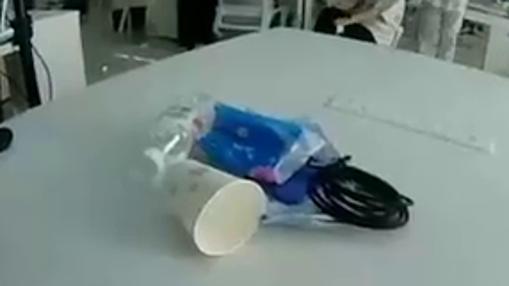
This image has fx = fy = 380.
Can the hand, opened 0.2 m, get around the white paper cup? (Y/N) Y
